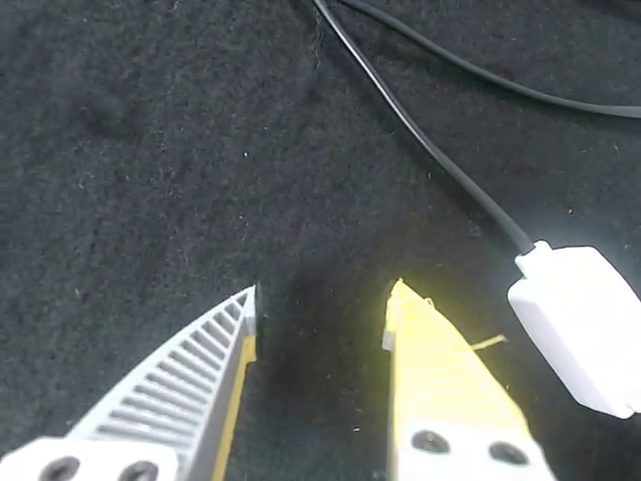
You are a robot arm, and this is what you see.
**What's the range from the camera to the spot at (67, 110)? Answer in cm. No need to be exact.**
14 cm

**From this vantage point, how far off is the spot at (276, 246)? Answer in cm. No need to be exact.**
14 cm

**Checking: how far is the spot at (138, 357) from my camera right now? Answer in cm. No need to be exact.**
14 cm

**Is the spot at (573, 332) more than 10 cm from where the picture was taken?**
Yep

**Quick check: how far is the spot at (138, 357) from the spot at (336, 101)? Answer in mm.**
102 mm

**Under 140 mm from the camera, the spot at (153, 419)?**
Yep

